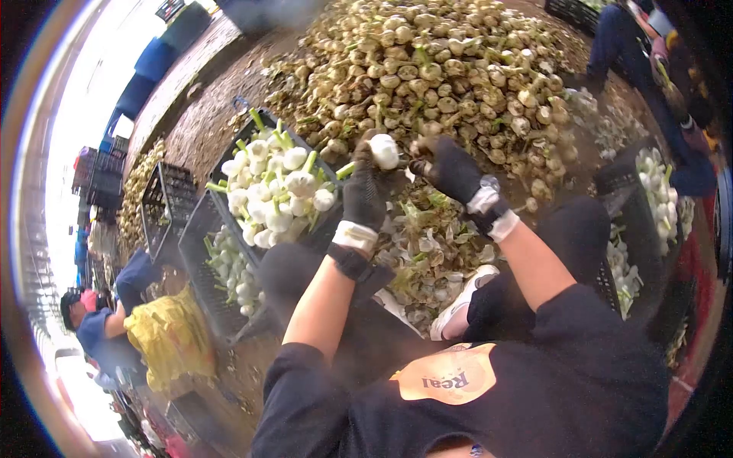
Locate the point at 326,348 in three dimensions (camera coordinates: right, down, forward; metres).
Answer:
(-0.063, 0.182, 0.306)

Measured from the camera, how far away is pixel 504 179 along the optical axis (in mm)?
642

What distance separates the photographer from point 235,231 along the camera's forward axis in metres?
0.578

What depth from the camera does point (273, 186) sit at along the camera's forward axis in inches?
20.80

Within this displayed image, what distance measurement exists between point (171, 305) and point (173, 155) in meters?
1.084

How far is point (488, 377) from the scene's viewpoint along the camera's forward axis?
19.1 centimetres

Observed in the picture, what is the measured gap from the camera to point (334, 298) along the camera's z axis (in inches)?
12.22

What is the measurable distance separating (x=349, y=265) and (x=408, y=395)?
0.186 metres

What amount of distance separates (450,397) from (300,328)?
22.0cm

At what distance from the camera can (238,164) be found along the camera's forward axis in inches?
23.67

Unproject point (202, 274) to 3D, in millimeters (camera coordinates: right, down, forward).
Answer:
(-779, 232, 877)

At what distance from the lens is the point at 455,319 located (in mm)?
530

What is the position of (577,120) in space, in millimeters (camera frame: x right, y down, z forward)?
(771, -384, 544)

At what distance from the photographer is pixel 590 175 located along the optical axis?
546mm

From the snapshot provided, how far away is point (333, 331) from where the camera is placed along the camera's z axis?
0.313m
